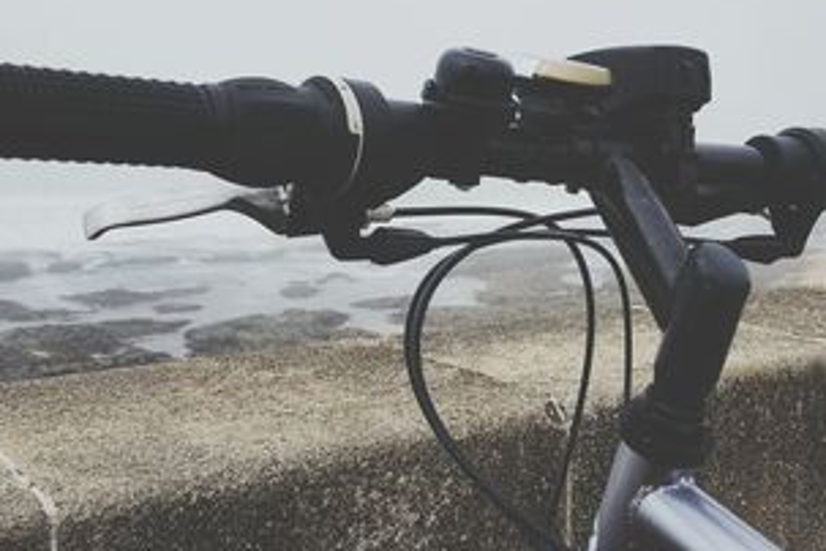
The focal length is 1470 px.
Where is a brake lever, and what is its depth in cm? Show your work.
Position in the image: (192, 208)
Opposite edges: (83, 216), (290, 200)
Size in pixels = sqrt((290 - 83)^2 + (216 - 200)^2) = 208 px
True size: about 8.5 cm
Distance = focal length * true size / size in pixels = 1470 * 8.5 / 208 = 60.1 cm
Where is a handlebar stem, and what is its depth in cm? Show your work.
Position in the image: (680, 315)
Opposite edges: (628, 159), (693, 465)
Size in pixels = sqrt((693 - 628)^2 + (465 - 159)^2) = 313 px
True size: about 12.5 cm
Distance = focal length * true size / size in pixels = 1470 * 12.5 / 313 = 58.7 cm
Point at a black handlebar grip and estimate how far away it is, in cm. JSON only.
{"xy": [121, 121], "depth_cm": 50.8}
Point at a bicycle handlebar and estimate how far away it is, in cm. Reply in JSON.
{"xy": [369, 140], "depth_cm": 56.6}
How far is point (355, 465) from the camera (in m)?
0.843
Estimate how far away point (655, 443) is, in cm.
59.7
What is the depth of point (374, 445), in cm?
85.4
